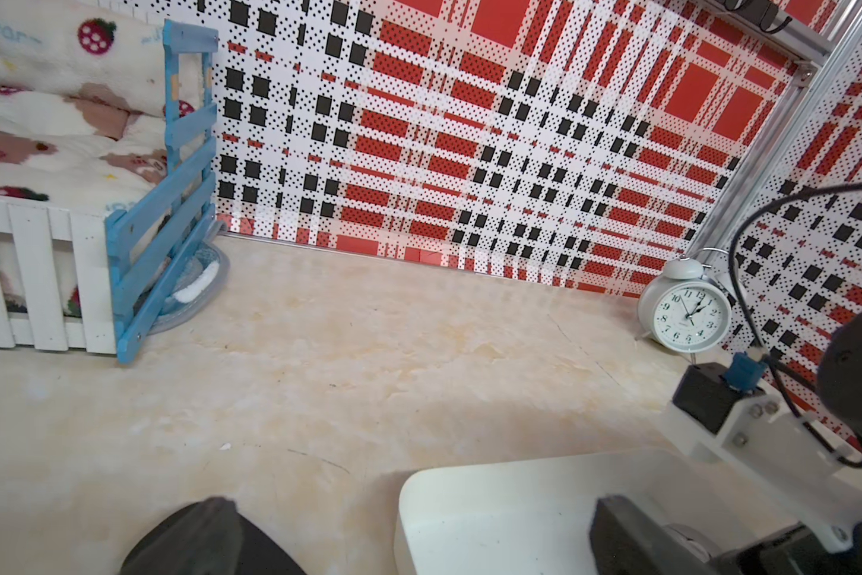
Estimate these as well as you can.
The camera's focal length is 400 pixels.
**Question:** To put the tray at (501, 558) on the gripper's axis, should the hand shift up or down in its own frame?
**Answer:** Down.

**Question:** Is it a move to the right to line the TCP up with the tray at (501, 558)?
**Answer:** Yep.

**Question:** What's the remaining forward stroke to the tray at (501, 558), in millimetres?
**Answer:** 99 mm.

